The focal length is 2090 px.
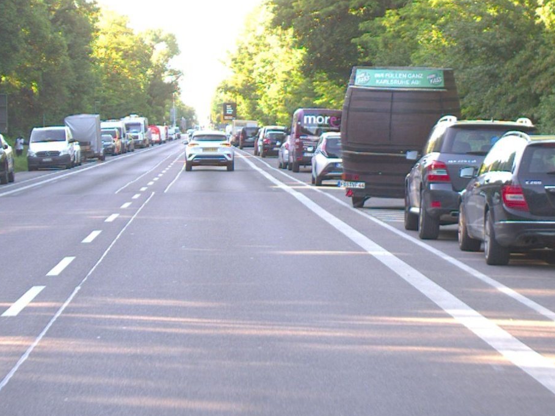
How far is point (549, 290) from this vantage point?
19827 mm

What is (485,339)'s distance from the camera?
15235mm

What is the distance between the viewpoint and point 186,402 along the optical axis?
38.3ft

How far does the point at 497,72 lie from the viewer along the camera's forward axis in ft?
221

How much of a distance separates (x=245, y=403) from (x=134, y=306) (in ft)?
20.3

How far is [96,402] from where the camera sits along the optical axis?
11603 millimetres

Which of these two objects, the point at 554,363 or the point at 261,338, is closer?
the point at 554,363

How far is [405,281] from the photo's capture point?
20.5 m

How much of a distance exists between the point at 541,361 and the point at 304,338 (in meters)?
2.03

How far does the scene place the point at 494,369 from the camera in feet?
43.9

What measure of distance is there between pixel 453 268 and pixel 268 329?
278 inches

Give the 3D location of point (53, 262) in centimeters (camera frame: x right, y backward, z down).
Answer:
(-249, -2328, 60)

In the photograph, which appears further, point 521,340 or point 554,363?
point 521,340

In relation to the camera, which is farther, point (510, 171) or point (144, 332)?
point (510, 171)

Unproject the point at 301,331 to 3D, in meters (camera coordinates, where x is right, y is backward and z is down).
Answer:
(0.18, -15.72, 0.92)

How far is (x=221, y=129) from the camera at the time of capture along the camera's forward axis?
253 feet

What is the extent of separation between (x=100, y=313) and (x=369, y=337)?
107 inches

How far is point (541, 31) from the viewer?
67633 millimetres

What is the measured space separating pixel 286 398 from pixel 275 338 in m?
3.25

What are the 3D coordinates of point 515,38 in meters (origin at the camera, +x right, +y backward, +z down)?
(7.59, -67.04, -5.40)

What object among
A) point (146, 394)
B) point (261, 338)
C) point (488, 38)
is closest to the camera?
point (146, 394)

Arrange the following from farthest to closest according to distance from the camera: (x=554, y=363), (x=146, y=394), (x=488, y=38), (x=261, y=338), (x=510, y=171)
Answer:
(x=488, y=38) > (x=510, y=171) > (x=261, y=338) > (x=554, y=363) > (x=146, y=394)

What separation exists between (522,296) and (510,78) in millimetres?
49723
